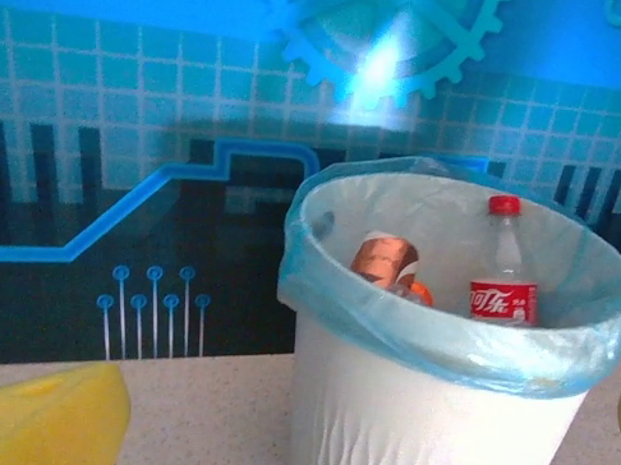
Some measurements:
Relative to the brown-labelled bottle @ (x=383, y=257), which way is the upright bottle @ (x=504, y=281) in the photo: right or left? right
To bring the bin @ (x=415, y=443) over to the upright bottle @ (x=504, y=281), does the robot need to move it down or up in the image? up
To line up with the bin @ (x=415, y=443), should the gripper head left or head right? right
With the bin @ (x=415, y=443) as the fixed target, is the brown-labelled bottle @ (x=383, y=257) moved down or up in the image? down
